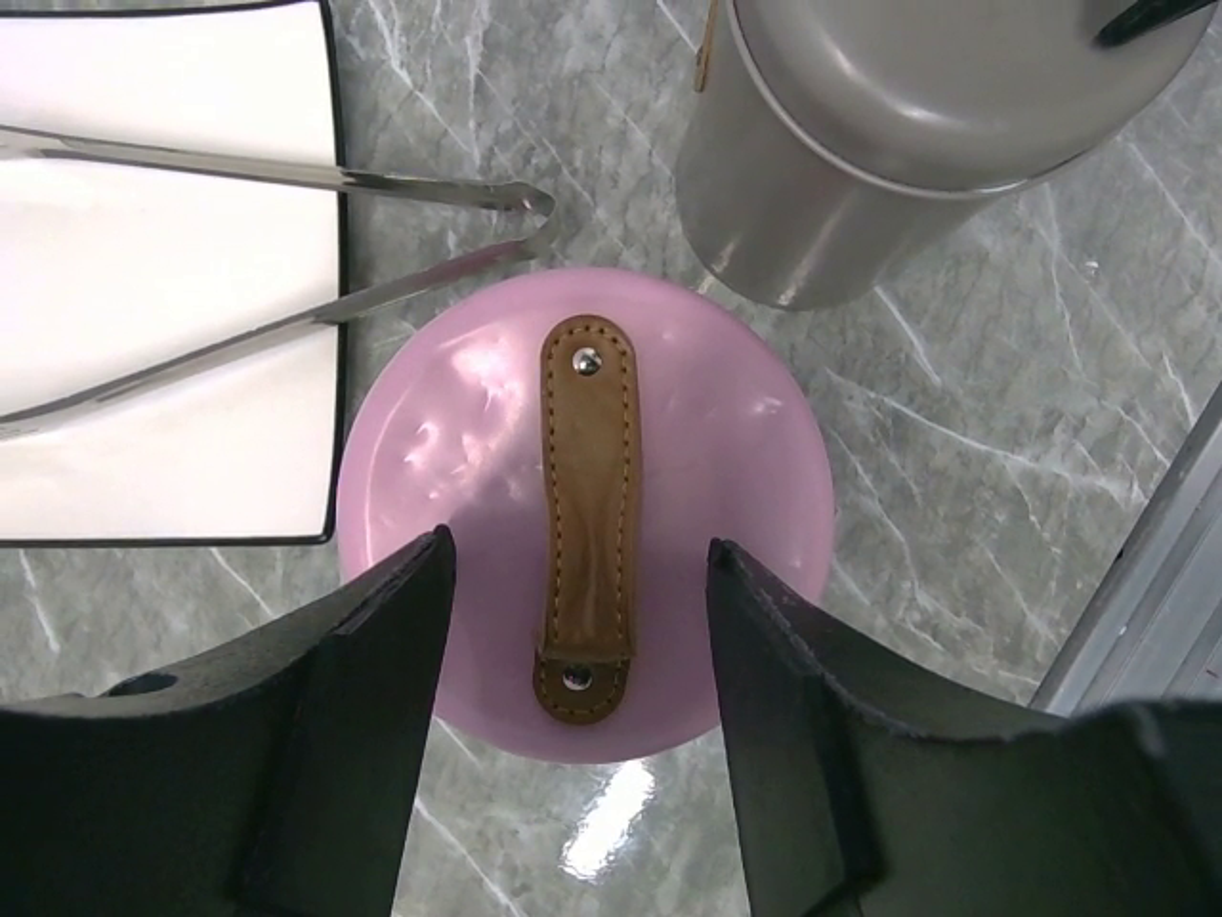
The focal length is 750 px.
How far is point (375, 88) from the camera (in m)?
0.315
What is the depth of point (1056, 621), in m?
0.316
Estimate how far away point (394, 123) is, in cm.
31.5
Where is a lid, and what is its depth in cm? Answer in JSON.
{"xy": [936, 94], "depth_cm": 15.6}
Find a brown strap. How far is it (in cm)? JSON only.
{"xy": [592, 411], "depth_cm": 14.9}
